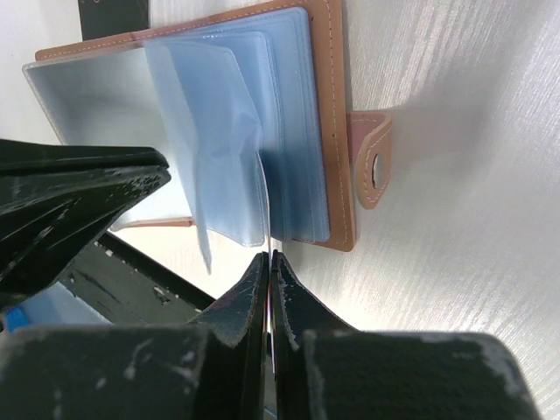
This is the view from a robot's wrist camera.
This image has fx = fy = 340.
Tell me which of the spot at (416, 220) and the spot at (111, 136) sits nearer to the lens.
The spot at (416, 220)
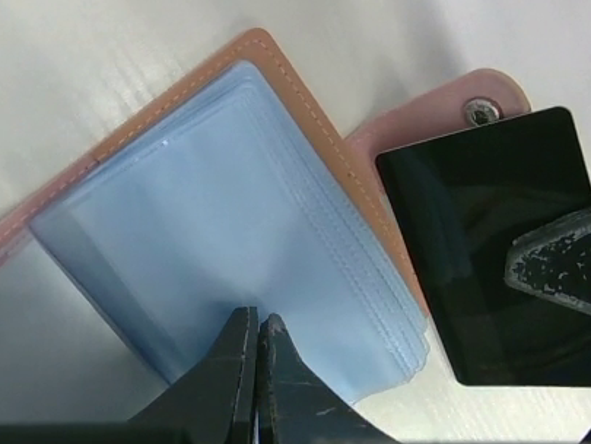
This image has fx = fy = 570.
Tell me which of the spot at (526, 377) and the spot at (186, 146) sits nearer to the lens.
The spot at (186, 146)
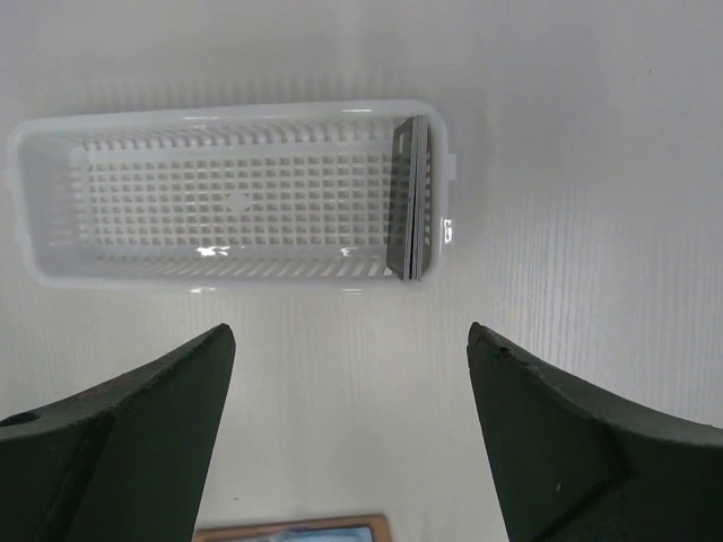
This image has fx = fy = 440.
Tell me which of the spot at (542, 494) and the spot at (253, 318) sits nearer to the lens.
The spot at (542, 494)
